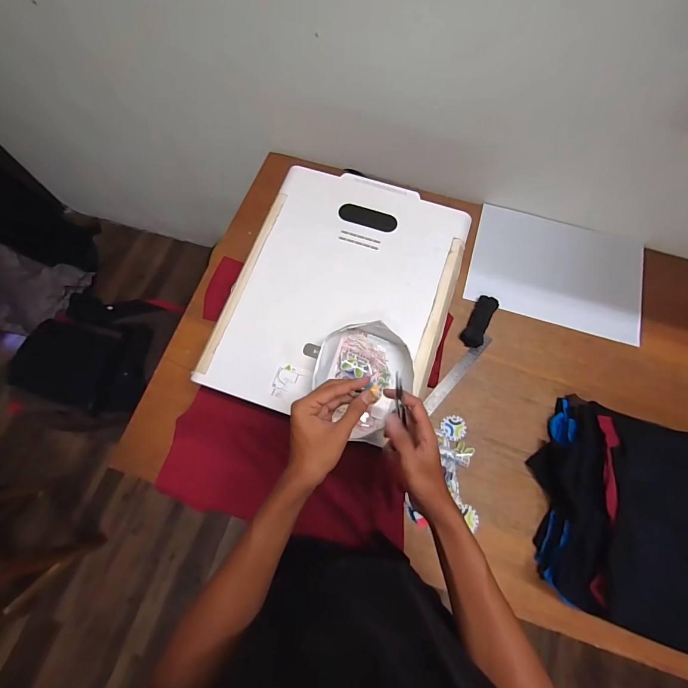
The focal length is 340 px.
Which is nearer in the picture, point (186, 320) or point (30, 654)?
point (186, 320)

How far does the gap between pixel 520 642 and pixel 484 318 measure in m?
0.599

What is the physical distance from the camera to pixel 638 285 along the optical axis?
0.839 m

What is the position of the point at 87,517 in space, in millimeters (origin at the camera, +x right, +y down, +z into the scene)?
(-1058, 718, 1423)

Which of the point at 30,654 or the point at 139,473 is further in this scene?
the point at 30,654

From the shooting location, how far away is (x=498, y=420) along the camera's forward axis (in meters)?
0.756

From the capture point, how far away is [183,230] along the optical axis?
2016 mm

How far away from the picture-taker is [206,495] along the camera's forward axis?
675 millimetres

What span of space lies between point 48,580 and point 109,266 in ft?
4.617

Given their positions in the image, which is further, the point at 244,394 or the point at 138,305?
the point at 138,305

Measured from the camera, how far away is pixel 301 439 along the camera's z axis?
40.3 centimetres

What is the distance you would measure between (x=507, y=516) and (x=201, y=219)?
207.3 cm

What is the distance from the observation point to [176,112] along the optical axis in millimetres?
1847

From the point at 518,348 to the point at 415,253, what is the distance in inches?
14.13

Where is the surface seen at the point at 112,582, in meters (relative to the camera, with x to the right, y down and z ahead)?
(-0.876, 0.905, 1.306)

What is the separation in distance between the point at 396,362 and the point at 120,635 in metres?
1.502

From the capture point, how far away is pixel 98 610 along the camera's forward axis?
4.223 feet

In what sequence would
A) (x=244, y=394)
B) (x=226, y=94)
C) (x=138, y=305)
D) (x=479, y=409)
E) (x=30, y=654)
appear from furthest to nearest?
(x=226, y=94)
(x=30, y=654)
(x=138, y=305)
(x=479, y=409)
(x=244, y=394)

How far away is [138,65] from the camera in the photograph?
67.74 inches

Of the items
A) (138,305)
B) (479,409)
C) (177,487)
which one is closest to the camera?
(177,487)

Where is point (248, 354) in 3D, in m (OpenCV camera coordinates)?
(-0.172, 0.019, 0.623)

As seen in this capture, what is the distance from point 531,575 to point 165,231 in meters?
2.240

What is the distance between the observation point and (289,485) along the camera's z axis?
1.291ft
